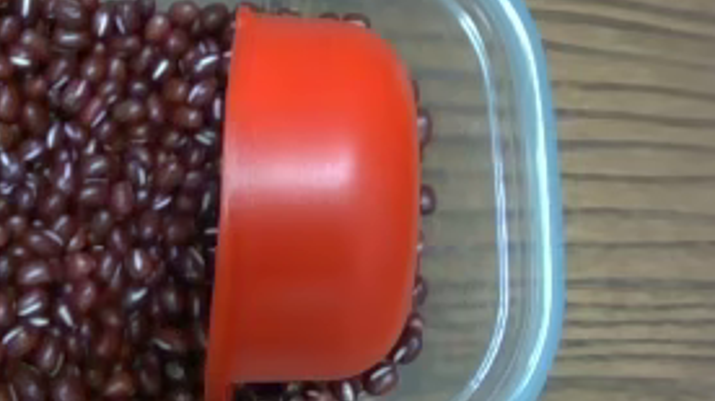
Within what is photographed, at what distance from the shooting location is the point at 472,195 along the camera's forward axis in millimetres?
242

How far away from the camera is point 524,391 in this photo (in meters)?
0.16

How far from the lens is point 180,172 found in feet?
0.60

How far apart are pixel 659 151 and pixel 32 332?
19.0cm

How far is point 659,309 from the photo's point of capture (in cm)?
25.7

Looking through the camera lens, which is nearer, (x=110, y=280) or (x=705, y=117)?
(x=110, y=280)

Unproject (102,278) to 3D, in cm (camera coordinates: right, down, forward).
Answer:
(-5.4, 1.6, 17.3)

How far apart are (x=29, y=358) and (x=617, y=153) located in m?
0.18

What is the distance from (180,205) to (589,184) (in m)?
0.13

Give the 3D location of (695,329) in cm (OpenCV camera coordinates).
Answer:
(9.7, 3.7, 26.0)

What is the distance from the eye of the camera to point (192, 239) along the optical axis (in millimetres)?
185

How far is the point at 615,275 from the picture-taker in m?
0.25

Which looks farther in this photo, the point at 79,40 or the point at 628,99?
the point at 628,99

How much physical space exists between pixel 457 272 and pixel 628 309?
2.12 inches

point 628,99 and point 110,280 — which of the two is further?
point 628,99

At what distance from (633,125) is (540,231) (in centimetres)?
11.4

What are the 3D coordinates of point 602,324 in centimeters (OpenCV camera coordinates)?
(6.8, 3.5, 25.0)

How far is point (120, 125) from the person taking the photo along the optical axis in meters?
0.18

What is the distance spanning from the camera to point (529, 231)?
0.543 ft

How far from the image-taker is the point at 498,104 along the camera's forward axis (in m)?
0.17
